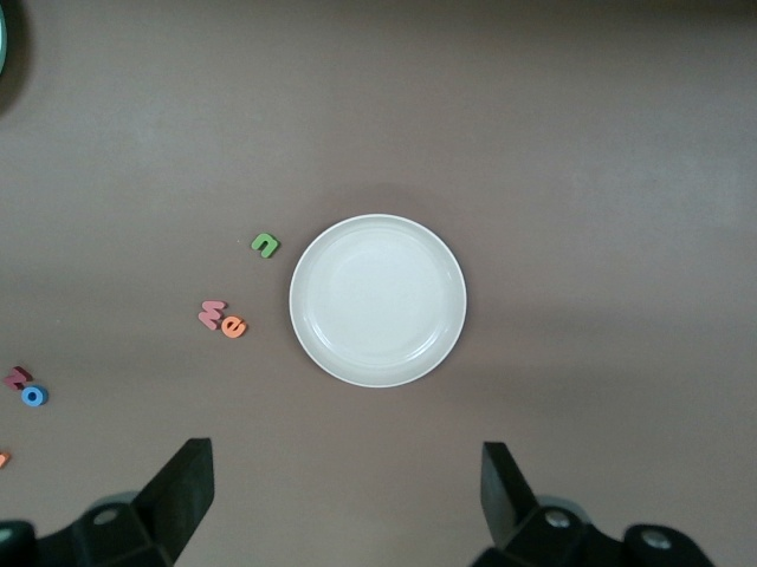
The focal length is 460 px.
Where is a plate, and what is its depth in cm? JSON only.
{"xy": [376, 289], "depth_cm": 52.9}
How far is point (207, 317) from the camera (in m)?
0.536
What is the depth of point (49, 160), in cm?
51.1
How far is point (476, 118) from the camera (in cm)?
50.6
